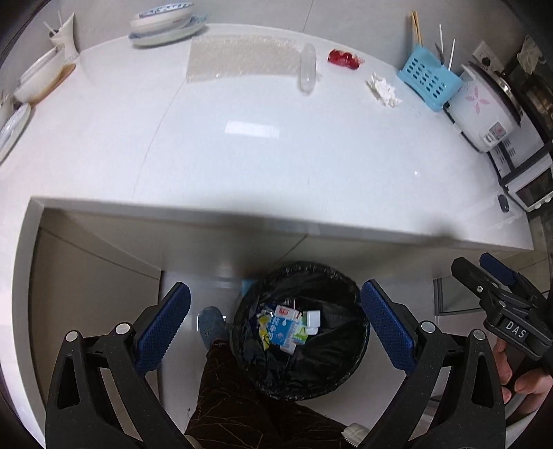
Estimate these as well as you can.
1. Could you estimate how far the bubble-wrap sheet at (x=241, y=58) is from the camera?
28.5 cm
2. Report the depth value at the blue milk carton at (x=282, y=329).
53.9 cm
3. Work out how far the blue utensil basket at (x=429, y=82) is from the camera's viewpoint.
34.2 cm
